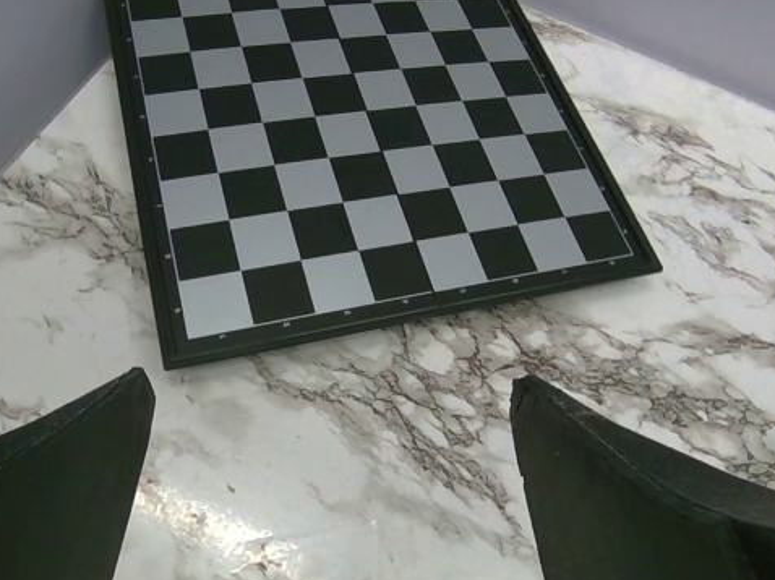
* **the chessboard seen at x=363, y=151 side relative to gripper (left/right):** right
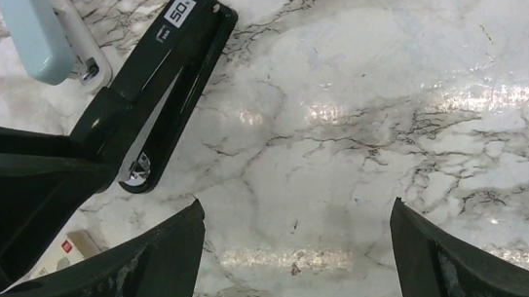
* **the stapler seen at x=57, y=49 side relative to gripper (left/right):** left
